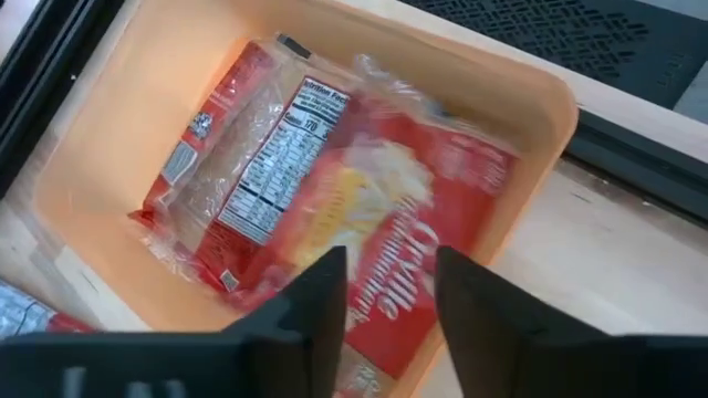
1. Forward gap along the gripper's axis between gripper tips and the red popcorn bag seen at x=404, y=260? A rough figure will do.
Around 3 in.
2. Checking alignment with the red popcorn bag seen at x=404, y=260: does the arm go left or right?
Right.
